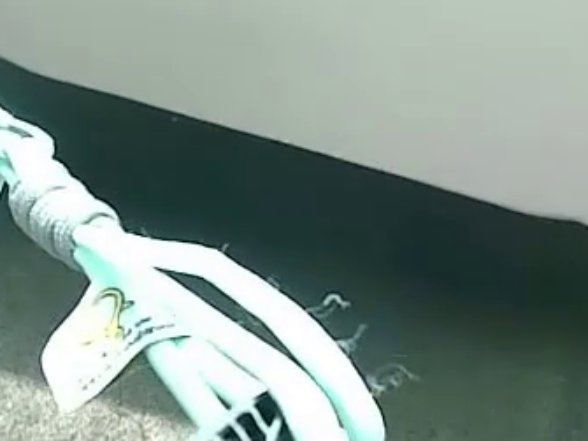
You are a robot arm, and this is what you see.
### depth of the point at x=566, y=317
0.478m.

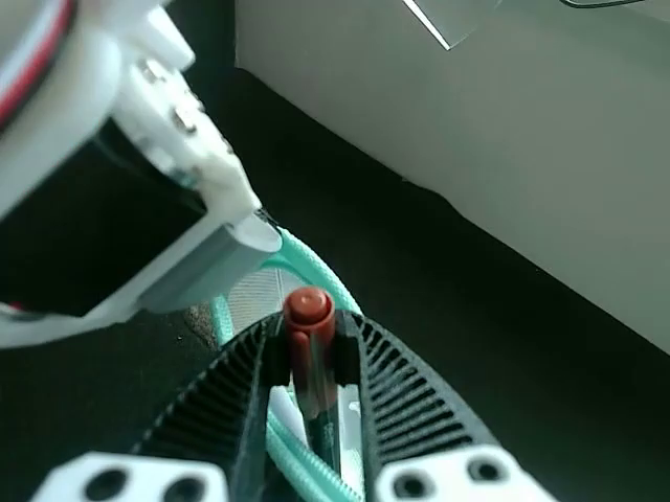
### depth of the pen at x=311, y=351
0.122m.

